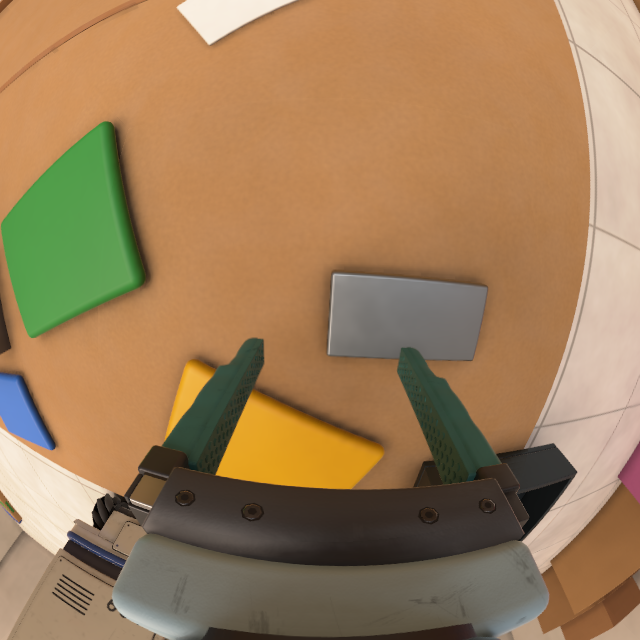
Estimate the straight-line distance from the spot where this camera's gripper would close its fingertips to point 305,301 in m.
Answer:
0.069

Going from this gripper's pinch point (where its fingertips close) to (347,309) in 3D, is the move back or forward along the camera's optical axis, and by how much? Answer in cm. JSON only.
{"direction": "forward", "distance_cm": 4.3}

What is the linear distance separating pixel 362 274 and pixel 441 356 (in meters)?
0.096

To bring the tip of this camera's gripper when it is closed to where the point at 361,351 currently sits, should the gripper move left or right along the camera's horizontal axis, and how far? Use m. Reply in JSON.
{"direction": "right", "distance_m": 0.025}

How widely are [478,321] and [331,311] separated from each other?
12.3 cm

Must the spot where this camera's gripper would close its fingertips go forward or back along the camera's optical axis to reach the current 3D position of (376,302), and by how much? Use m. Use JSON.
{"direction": "forward", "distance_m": 0.041}

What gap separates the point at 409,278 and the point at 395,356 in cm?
6.3

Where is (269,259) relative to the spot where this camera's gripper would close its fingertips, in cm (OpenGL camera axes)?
(-4.6, 6.8, -4.7)

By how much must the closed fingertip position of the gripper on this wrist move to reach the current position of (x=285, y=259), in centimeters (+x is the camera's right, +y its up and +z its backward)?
(-3.4, 6.8, -4.7)

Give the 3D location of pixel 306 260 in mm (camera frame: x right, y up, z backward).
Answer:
(-10, 45, -213)

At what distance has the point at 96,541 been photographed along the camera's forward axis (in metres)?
0.273

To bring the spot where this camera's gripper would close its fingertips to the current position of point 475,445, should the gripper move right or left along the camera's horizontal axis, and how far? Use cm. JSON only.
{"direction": "right", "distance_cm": 4.6}

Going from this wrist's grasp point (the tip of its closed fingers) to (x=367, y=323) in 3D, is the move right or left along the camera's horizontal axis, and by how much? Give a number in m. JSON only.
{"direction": "right", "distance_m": 0.029}

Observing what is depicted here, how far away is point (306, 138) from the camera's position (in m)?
0.184

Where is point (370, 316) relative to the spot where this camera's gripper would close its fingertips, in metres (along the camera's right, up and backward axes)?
(0.031, 0.024, -0.044)

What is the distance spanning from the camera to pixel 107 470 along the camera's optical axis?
315 millimetres

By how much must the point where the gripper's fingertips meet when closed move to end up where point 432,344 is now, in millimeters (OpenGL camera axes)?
(84, 2, -50)

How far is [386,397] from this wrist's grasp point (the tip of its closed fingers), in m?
0.110

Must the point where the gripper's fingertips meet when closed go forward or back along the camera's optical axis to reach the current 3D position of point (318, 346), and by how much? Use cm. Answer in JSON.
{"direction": "forward", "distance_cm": 6.8}

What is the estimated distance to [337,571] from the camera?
0.116ft
